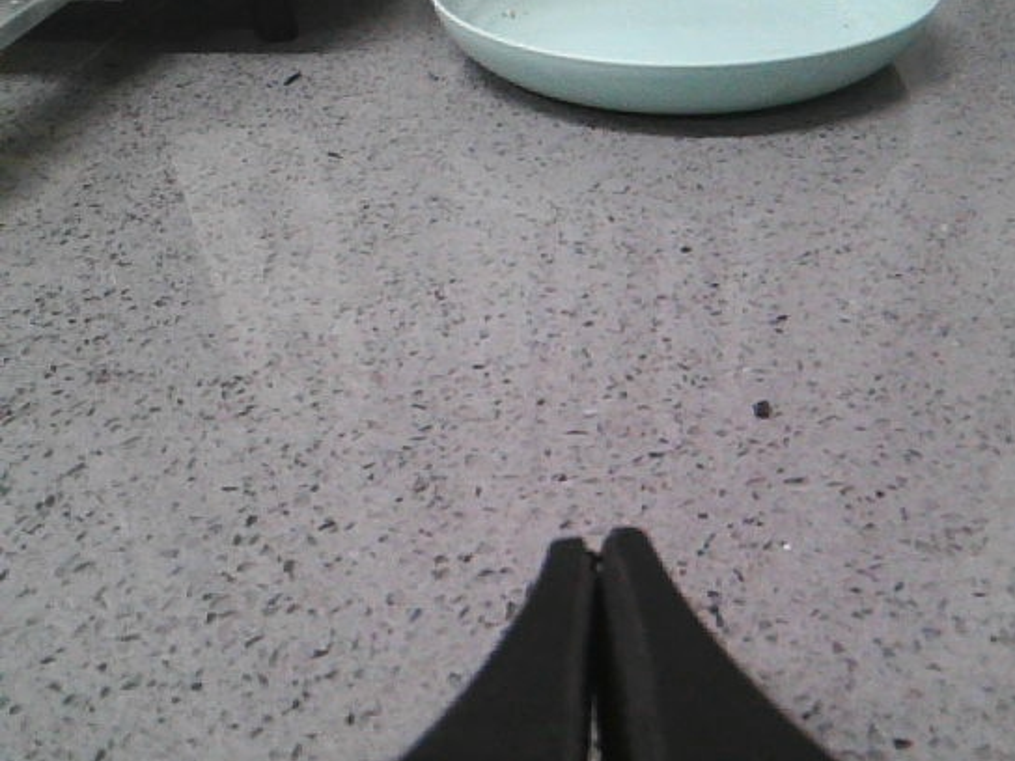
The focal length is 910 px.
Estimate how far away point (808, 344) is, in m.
0.219
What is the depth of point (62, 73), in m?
0.357
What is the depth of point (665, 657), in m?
0.083
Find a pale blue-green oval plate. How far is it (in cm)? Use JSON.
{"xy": [668, 19], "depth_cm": 39.1}
